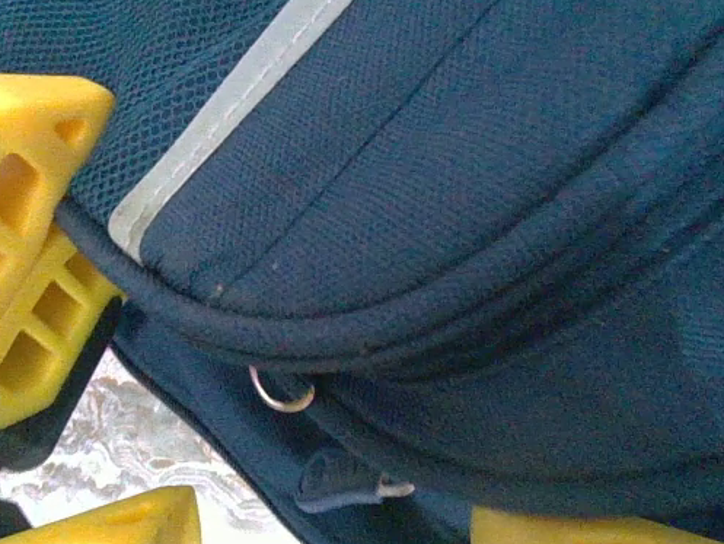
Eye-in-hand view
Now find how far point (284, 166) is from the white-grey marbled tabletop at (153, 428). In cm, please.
22.7
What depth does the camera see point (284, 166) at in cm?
8.0
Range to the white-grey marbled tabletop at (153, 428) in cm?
26.8
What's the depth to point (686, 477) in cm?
6.7
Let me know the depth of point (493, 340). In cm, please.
7.1
